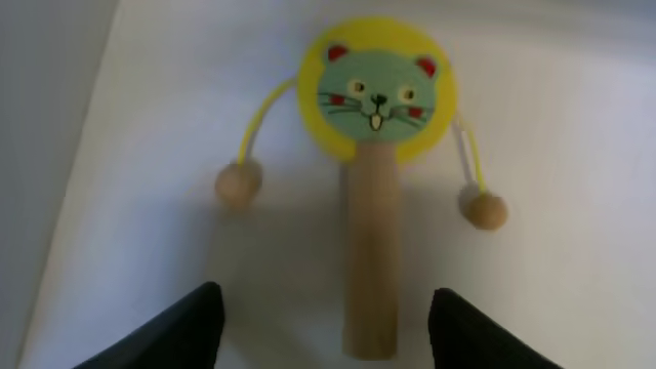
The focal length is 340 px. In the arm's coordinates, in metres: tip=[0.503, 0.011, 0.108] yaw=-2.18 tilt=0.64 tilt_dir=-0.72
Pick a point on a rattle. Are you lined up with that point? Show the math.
Rattle: at (371, 185)
Going straight down, the gripper lands at: (326, 289)
Error right in the image ≈ 0.011 m
Error up in the image ≈ 0.031 m
Image right, in the arm's axes = (cos(yaw), sin(yaw)) = (cos(-2.18), sin(-2.18)) = (-0.572, -0.820)
Image up, in the arm's axes = (-sin(yaw), cos(yaw)) = (0.820, -0.572)
Move = error right × image right + error up × image up = 0.011 × (-0.572, -0.820) + 0.031 × (0.820, -0.572) = (0.019, -0.027) m
New position = tip + move = (0.503, 0.011) + (0.019, -0.027) = (0.522, -0.016) m
Distance to move = √(0.019² + (-0.027)²) = 0.033 m
Lined up (within 0.02 m)? 0.033 ≥ 0.02, so no
